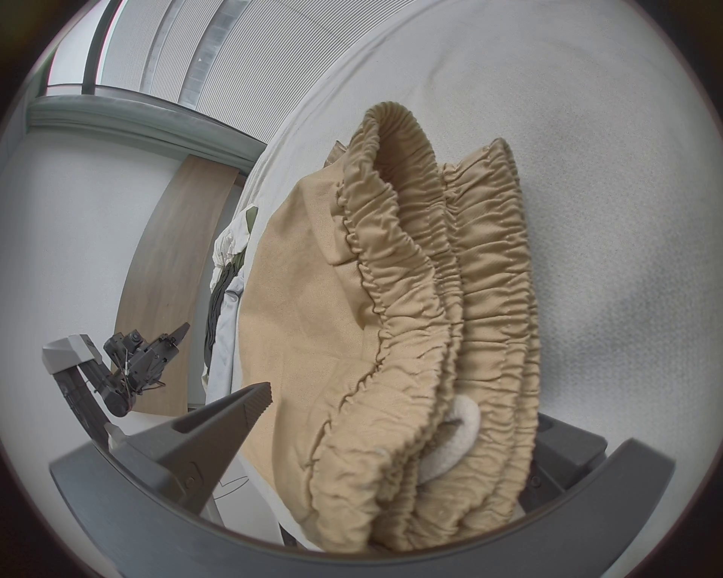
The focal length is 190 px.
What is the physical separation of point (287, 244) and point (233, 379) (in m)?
0.38

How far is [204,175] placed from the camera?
89.6 cm

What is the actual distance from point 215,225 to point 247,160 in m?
0.51

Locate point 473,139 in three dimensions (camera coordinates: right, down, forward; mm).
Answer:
(57, -77, 74)

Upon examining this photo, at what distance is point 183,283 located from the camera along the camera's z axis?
0.76 m

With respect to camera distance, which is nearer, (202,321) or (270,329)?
(270,329)

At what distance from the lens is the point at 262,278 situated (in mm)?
162

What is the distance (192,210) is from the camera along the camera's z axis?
0.83 metres

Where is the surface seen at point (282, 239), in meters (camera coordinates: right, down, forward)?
(-0.061, -0.040, 0.144)

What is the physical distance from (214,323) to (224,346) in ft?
0.36

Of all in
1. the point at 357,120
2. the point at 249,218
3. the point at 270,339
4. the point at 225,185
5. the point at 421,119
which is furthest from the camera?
the point at 225,185

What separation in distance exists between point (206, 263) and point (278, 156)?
2.462 feet

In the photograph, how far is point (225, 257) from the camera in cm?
53.7

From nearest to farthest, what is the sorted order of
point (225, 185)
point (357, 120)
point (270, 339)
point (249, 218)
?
1. point (270, 339)
2. point (357, 120)
3. point (249, 218)
4. point (225, 185)

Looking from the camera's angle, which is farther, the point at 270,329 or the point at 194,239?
the point at 194,239

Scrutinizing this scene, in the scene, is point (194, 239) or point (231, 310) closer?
point (231, 310)

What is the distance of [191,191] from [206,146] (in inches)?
12.18

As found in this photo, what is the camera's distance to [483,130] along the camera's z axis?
0.07m

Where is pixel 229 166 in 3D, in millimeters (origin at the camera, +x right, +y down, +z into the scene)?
(-884, -840, 1016)

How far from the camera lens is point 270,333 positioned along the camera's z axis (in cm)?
14.8

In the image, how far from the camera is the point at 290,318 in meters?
0.14

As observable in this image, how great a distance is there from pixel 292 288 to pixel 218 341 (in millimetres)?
435

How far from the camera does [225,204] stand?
1.03m
